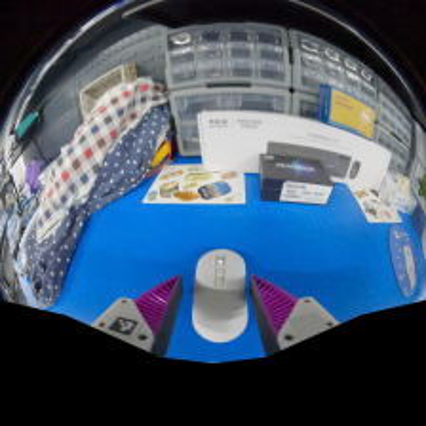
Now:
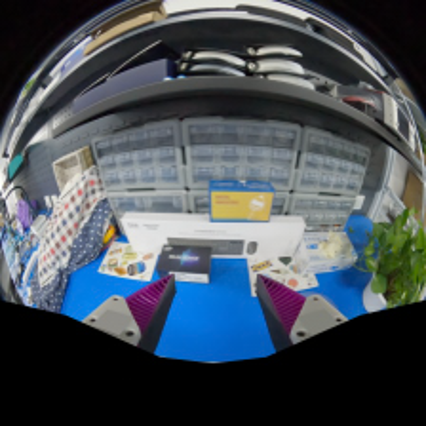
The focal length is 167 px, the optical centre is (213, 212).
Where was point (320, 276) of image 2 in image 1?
[400, 214]
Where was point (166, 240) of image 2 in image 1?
[266, 147]
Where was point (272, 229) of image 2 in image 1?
[373, 150]
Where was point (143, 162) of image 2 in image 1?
[238, 54]
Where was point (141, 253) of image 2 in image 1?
[217, 173]
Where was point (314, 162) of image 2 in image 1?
[386, 103]
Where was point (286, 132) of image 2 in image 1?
[368, 71]
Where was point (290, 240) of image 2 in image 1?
[380, 169]
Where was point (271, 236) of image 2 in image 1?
[370, 159]
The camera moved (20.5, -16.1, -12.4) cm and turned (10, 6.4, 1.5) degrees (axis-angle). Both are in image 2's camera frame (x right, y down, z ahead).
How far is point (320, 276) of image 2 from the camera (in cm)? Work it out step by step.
In image 1: (400, 214)
Lens distortion: too large to triangulate
Estimated depth ≈ 40.3 cm
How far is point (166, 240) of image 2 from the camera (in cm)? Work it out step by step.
In image 1: (266, 147)
Lens distortion: too large to triangulate
Estimated depth ≈ 46.8 cm
